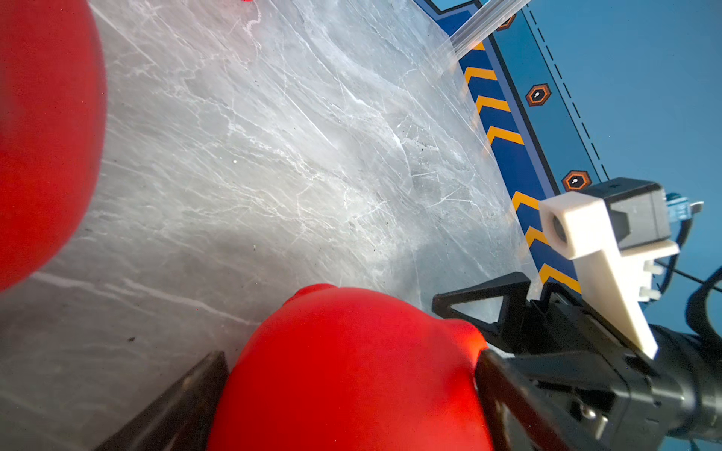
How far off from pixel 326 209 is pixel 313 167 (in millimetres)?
34

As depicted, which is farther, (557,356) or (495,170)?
(495,170)

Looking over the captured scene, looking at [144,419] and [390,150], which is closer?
[144,419]

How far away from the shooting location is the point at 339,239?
7.79 inches

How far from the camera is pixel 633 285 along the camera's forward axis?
5.64 inches

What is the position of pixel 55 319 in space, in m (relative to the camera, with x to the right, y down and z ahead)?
(-0.112, 0.034, 0.095)

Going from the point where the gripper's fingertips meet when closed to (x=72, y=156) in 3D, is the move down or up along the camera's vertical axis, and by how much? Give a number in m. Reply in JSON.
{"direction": "up", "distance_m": 0.066}

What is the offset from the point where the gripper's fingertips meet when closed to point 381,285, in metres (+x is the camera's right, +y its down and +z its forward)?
(0.024, 0.000, 0.118)

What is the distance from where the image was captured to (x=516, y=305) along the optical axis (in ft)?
0.70

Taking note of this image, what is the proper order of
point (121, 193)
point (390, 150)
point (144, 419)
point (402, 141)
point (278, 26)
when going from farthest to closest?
point (402, 141), point (390, 150), point (278, 26), point (121, 193), point (144, 419)

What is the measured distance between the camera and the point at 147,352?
10.9cm

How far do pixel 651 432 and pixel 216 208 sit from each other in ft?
0.81

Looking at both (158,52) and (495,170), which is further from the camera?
(495,170)

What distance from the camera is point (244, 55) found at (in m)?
0.19

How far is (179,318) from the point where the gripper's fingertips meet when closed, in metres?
0.09

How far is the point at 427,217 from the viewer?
11.59 inches

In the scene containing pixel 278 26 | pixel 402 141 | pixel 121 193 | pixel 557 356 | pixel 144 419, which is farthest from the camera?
pixel 402 141

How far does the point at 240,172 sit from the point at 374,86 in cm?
21.5

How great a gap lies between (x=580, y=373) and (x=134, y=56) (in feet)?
0.93

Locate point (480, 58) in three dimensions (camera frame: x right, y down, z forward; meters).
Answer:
(0.322, -0.388, 0.640)

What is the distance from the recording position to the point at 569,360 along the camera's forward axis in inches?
5.32

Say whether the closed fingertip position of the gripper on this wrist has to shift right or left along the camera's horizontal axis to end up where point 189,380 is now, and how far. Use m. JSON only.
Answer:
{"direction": "left", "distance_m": 0.049}

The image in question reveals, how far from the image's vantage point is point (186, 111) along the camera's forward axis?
149mm

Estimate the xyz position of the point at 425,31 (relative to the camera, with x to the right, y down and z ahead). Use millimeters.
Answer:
(145, -357, 506)

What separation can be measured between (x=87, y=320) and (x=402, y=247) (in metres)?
0.21

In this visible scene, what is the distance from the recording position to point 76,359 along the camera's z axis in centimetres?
9.5

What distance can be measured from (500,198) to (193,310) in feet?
1.77
